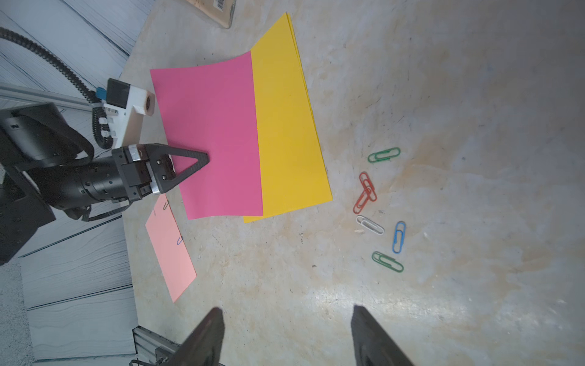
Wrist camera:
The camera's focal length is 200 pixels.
<question>Find which of the white cam block @ (130,106) and the point at (222,91) lies farther from the camera.</question>
<answer>point at (222,91)</answer>
<question>Distance from the point at (436,102) to the white cam block @ (130,106)? Report lengths in cm.</question>
<answer>33.5</answer>
<question>Answer this for the image: the point at (520,215) closer to the camera than the point at (134,108)? (Y/N)</question>
<answer>Y</answer>
